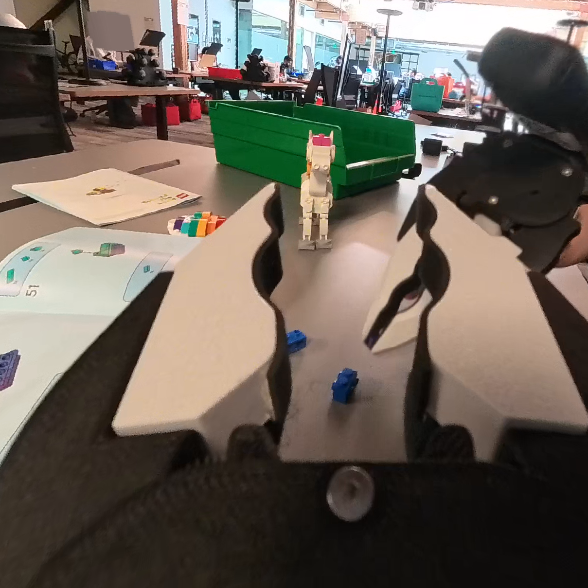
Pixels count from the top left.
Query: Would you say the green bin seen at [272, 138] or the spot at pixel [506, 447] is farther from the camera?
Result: The green bin seen at [272, 138].
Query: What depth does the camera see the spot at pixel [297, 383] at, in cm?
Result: About 23.7 cm.
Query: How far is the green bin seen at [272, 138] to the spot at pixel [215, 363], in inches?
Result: About 21.1 in.
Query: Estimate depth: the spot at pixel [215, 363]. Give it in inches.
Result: About 3.0 in.
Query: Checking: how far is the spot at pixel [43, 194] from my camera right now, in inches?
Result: About 19.1 in.
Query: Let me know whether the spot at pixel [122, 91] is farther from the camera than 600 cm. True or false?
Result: False.
